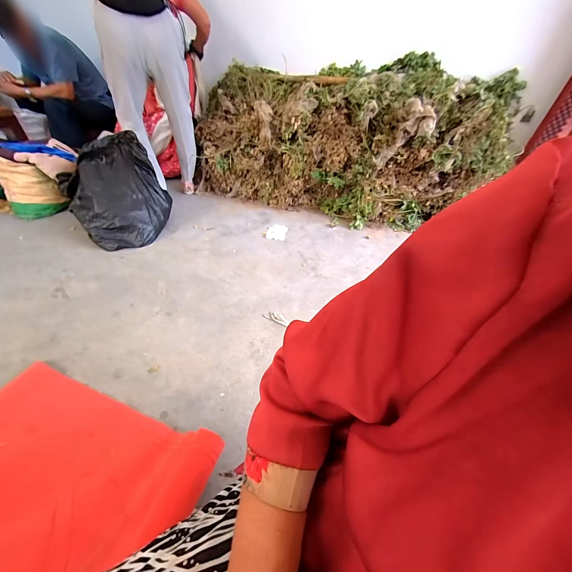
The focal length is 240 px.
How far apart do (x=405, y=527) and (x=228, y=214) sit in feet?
5.320

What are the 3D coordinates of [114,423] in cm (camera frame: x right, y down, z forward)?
(-45.5, 36.3, 64.9)

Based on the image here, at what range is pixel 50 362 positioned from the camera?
78.3 cm

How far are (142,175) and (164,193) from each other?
0.466 ft

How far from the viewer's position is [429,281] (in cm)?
13.3

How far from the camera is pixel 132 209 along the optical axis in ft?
4.019

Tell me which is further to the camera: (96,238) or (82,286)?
(96,238)

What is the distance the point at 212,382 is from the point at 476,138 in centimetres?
192.4

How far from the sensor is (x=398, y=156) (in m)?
1.486

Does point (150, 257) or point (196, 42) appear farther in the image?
point (196, 42)

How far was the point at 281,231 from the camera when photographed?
1.452m

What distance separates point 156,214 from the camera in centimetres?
130.8

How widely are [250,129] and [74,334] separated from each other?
4.638ft

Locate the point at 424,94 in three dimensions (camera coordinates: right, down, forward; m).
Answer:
(0.805, -1.112, 1.421)

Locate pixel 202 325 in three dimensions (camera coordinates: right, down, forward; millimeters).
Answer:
(-313, 150, 924)

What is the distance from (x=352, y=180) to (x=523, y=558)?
169.1 cm

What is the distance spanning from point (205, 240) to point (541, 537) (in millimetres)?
1372

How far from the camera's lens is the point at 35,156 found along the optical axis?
1.297 meters

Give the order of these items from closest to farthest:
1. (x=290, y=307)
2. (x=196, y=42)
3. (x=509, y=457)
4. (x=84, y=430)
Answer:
(x=509, y=457), (x=84, y=430), (x=290, y=307), (x=196, y=42)

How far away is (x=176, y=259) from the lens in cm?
118.9

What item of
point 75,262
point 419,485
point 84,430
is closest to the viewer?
point 419,485

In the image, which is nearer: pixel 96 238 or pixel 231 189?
pixel 96 238

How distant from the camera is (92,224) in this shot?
3.863ft
